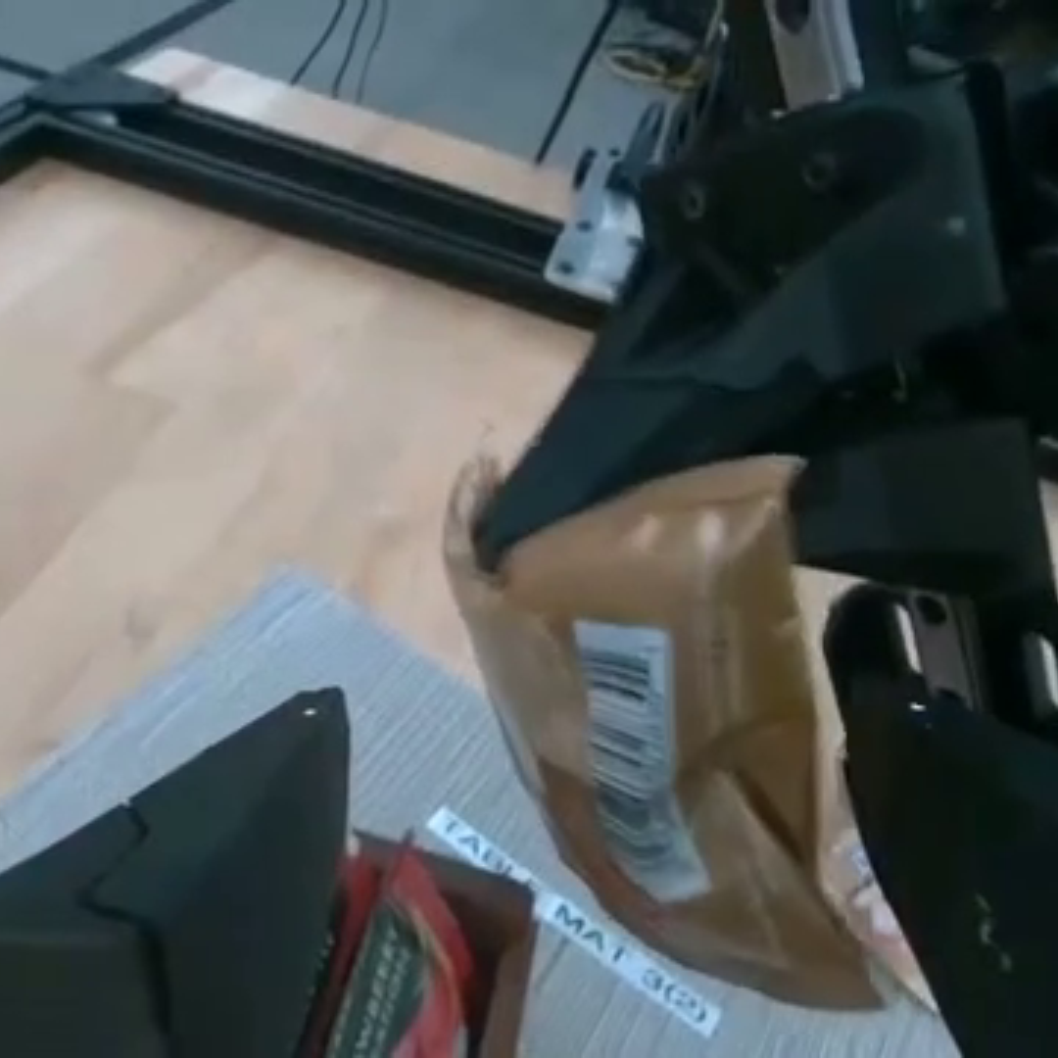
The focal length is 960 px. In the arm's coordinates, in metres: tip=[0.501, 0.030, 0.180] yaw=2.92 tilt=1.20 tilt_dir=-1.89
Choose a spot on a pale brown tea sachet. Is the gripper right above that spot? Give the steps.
Pale brown tea sachet: pixel (656, 733)
Going straight down, the gripper lands at: (583, 718)
Offset right in the image ≈ 0.009 m
Offset up in the image ≈ -0.001 m
Image right, in the arm's axes = (cos(yaw), sin(yaw)) = (cos(2.92), sin(2.92)) = (-0.976, 0.220)
Image up, in the arm's axes = (-sin(yaw), cos(yaw)) = (-0.220, -0.976)
Move = offset right * image right + offset up * image up = 0.009 * (-0.976, 0.220) + (-0.001) * (-0.220, -0.976) = (-0.009, 0.003) m
Target = tip + move = (0.501, 0.030) + (-0.009, 0.003) = (0.492, 0.033) m
Length of the move = sqrt((-0.009)^2 + 0.003^2) = 0.009 m
Lined up (within 0.02 m)? 0.009 < 0.02, so yes
